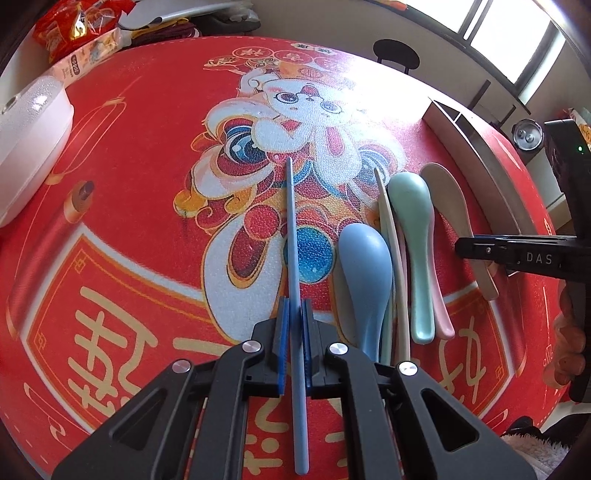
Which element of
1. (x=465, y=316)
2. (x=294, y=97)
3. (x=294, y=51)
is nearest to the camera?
(x=465, y=316)

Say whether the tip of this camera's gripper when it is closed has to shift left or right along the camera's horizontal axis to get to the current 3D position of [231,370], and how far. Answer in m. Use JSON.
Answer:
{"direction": "left", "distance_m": 0.021}

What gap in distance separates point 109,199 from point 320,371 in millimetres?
192

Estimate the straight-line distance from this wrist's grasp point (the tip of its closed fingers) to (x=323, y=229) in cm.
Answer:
5.8

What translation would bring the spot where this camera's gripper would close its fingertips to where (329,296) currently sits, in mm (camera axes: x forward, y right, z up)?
(8, 22, 3)

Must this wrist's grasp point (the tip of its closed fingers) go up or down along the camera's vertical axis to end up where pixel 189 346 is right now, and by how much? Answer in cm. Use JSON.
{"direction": "down", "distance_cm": 2.3}

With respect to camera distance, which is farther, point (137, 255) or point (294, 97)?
point (294, 97)

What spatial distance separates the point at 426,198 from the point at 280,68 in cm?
28.6

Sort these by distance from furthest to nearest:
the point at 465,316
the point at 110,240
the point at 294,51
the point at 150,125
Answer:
1. the point at 294,51
2. the point at 150,125
3. the point at 465,316
4. the point at 110,240

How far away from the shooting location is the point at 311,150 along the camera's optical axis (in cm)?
19.2

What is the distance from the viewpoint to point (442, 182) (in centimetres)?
16.9

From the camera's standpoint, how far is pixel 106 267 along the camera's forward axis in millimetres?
118

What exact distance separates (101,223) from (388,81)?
49.1 centimetres

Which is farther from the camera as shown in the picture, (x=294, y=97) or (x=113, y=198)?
(x=294, y=97)

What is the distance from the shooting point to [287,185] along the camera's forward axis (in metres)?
0.167

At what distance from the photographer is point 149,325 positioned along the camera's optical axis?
4.36 inches

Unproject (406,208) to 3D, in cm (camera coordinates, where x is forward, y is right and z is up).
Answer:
(16.2, 8.9, 3.0)

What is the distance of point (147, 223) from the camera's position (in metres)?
0.137

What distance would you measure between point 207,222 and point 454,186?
0.670 feet

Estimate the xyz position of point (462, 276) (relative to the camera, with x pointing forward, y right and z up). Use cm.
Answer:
(16.5, 15.4, -2.8)

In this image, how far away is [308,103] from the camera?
0.228 m

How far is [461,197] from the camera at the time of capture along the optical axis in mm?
158

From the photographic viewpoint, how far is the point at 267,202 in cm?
16.0

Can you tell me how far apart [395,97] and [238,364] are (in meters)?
0.414

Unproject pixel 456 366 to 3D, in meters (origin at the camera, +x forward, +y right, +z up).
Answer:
(0.130, 0.131, -0.097)

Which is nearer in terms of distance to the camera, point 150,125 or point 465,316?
point 465,316

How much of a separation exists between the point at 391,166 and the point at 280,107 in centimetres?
13.3
